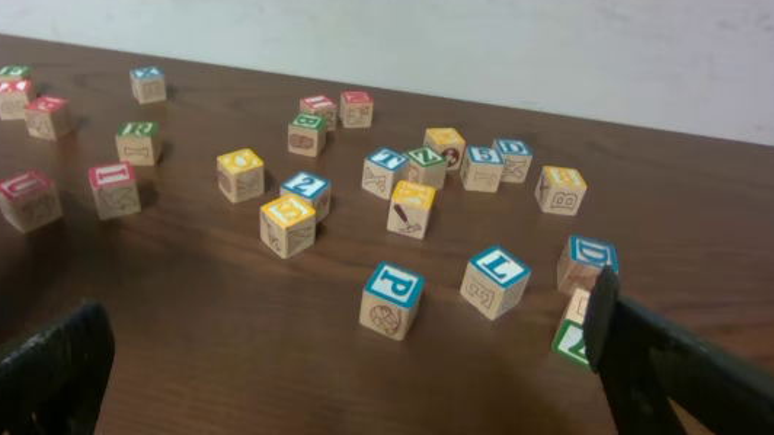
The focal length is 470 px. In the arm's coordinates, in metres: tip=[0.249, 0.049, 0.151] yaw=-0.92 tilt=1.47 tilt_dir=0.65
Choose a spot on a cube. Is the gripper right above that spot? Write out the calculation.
Cube: at (498, 275)
Going straight down, the gripper lands: below the picture
Offset right in the picture ~ 0.103 m
Offset up in the picture ~ 0.163 m
Picture right, in the arm's axes = (cos(yaw), sin(yaw)) = (cos(-0.92), sin(-0.92)) = (0.606, -0.796)
Picture up, in the arm's axes = (-sin(yaw), cos(yaw)) = (0.796, 0.606)
Move = offset right * picture right + offset up * picture up = 0.103 * (0.606, -0.796) + 0.163 * (0.796, 0.606) = (0.192, 0.017) m
New position = tip + move = (0.249, 0.049) + (0.192, 0.017) = (0.441, 0.066) m
Distance to move = sqrt(0.192**2 + 0.017**2) = 0.193 m
Lined up (within 0.02 m)? 0.193 >= 0.02, so no
